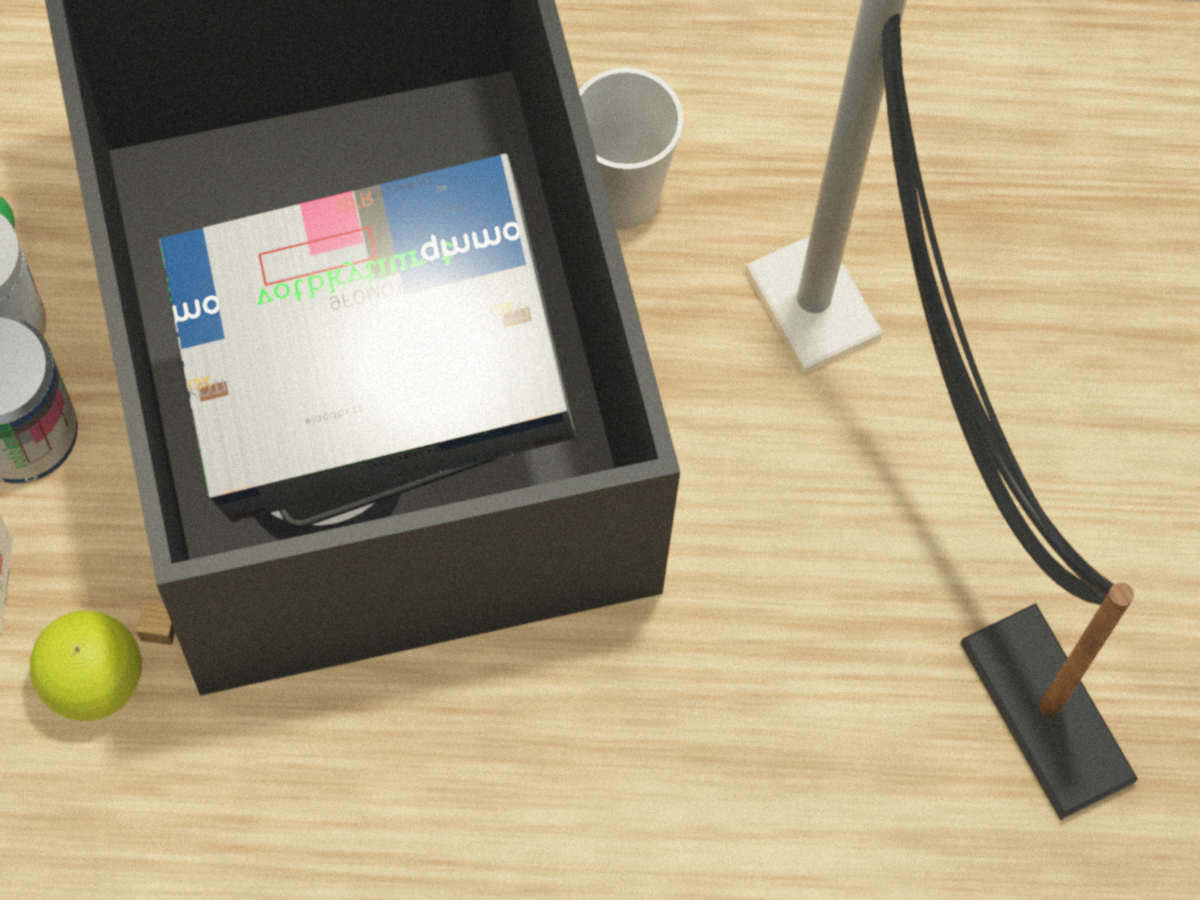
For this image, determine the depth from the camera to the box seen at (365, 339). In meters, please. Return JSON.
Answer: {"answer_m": 1.63}
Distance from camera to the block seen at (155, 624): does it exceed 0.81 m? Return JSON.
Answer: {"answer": true}
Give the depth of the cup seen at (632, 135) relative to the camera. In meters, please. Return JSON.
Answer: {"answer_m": 1.85}
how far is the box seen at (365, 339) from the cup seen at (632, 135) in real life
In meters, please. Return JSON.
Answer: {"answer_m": 0.31}
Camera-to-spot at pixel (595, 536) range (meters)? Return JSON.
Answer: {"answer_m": 1.64}
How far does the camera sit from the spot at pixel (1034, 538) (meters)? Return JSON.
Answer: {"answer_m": 1.63}
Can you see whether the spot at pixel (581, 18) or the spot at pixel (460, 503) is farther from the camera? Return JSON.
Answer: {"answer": "spot at pixel (581, 18)"}
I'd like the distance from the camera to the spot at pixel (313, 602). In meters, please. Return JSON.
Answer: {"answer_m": 1.63}
